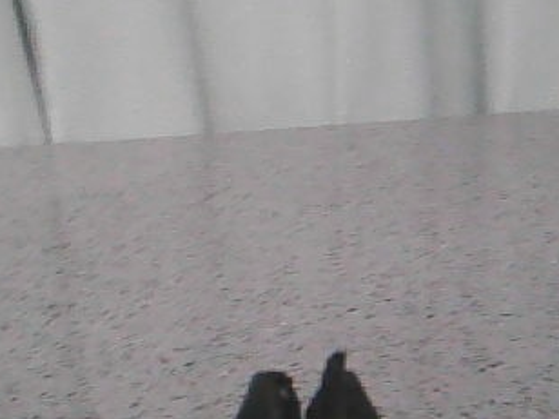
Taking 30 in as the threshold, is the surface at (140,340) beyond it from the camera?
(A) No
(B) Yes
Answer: A
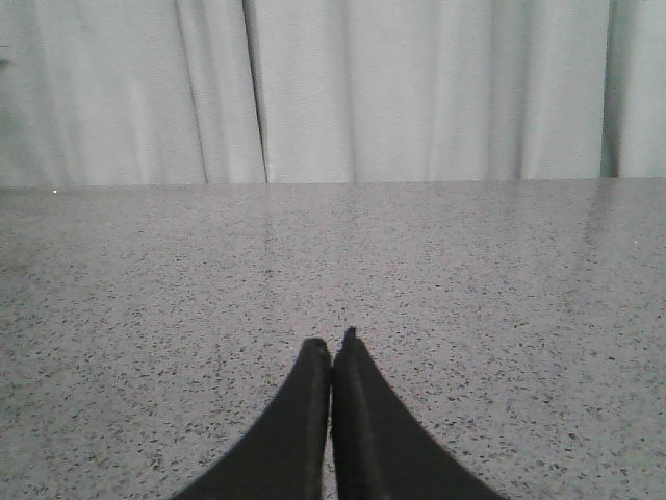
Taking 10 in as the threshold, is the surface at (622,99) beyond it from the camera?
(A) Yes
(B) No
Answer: A
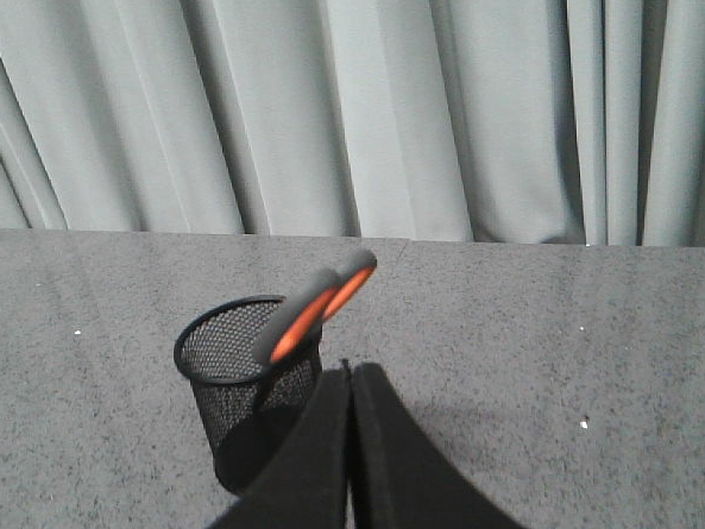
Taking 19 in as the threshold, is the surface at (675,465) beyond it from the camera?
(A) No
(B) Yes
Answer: A
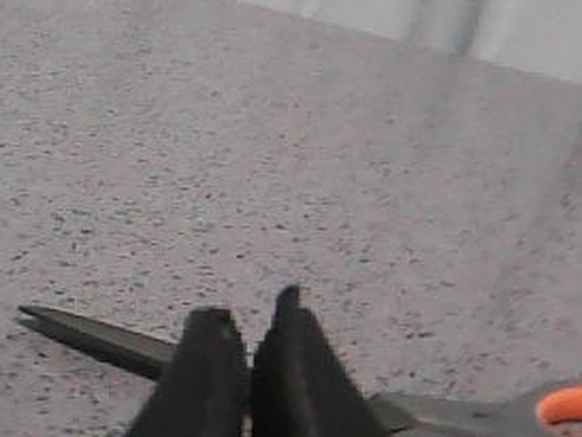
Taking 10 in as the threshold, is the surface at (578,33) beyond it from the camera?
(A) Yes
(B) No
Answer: A
